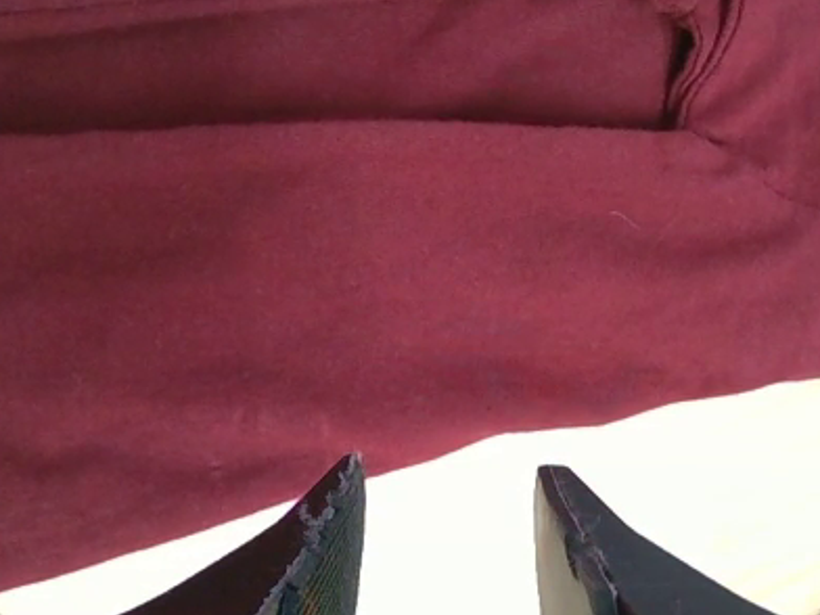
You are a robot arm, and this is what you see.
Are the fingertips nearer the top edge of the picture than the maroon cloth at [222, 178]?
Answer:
no
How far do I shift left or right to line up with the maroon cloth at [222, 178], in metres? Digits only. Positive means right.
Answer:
-0.051
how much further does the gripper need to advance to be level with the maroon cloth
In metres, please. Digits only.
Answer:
0.067
